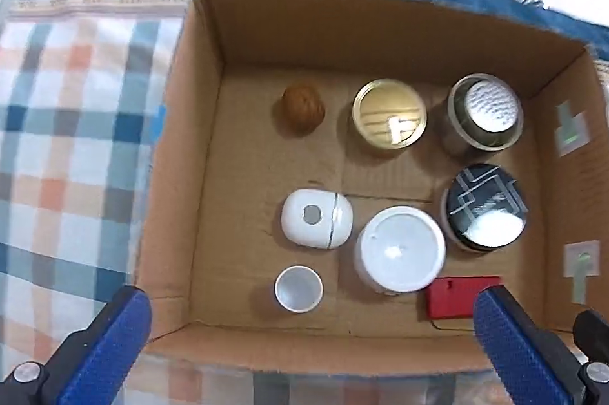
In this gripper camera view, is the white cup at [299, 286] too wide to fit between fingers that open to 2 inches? no
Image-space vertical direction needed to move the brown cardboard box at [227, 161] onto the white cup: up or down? down
